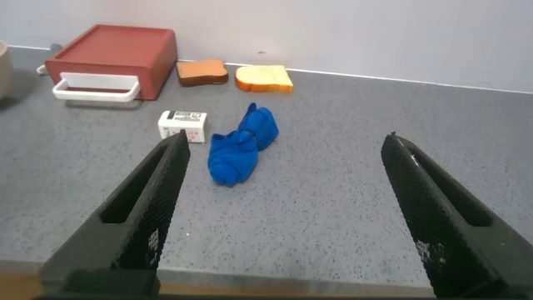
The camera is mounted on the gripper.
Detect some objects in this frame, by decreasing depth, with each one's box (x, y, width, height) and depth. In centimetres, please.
- toy bread slice: [236, 65, 57, 28]; 64.1 cm
- toy bread slice: [177, 60, 51, 27]; 63.3 cm
- red box: [45, 25, 132, 75]; 56.7 cm
- white eraser: [158, 111, 49, 31]; 46.2 cm
- blue cloth: [238, 102, 41, 49]; 45.9 cm
- blue cloth: [208, 131, 50, 56]; 39.9 cm

